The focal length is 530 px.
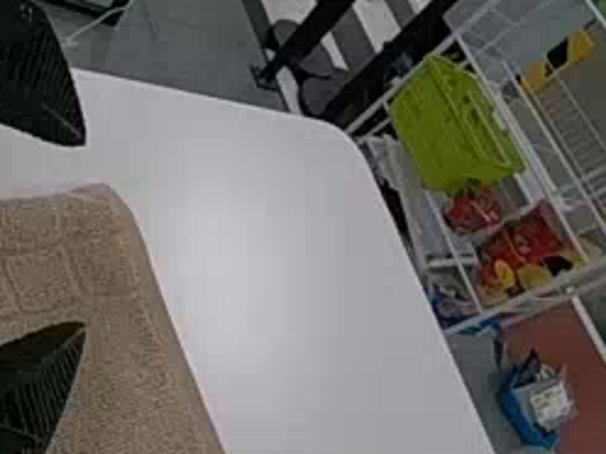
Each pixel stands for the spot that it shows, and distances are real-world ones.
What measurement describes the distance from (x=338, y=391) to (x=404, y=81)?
132.1 cm

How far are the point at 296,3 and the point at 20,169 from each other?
2.415 metres

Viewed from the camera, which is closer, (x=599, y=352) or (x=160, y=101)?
(x=160, y=101)

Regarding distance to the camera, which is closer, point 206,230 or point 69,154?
point 69,154

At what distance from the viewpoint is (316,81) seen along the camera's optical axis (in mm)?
2136

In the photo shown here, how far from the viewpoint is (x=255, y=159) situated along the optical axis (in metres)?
0.376

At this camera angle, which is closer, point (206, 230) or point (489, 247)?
point (206, 230)

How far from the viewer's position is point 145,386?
0.787 feet

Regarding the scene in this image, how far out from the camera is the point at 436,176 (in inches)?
56.46

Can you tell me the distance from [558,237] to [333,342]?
1.137 metres

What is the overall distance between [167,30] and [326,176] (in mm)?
1545

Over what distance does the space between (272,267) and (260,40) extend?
1.923 meters

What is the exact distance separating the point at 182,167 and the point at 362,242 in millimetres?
152

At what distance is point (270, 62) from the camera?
1913 millimetres

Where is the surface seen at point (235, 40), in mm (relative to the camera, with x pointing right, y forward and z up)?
(-255, 1981, 701)

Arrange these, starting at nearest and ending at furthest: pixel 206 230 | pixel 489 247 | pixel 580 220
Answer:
1. pixel 206 230
2. pixel 489 247
3. pixel 580 220

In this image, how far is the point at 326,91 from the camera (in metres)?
2.139

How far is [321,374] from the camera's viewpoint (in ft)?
1.027

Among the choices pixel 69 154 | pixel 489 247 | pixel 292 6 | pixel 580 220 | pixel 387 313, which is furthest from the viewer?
pixel 292 6

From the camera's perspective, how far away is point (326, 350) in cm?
32.5

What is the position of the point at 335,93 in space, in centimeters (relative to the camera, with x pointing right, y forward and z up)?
(13.1, 218.4, 54.5)

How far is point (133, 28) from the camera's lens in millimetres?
1645

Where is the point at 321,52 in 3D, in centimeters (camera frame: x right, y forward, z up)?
(7.5, 228.9, 75.1)
